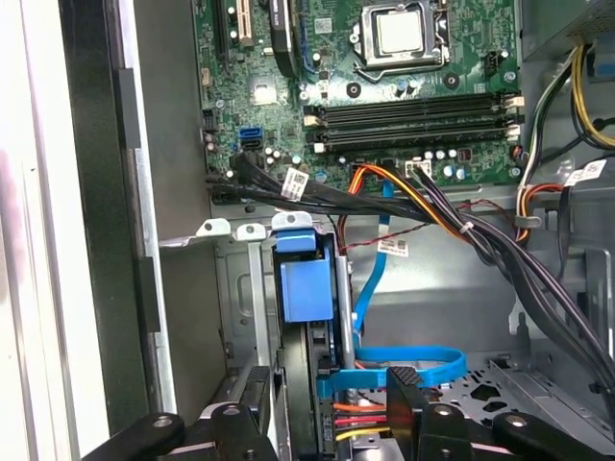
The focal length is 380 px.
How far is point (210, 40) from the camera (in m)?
0.298
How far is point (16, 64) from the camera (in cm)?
33.2
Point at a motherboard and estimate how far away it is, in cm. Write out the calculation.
Location: (319, 86)
Edge pixels: (202, 94), (519, 94)
Size in pixels = 519 - 202 = 317 px
Physical size ≈ 24.0 cm
Depth = focal length × physical size / size in pixels = 380 × 24.0 / 317 = 28.8 cm
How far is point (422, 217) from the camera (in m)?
0.253
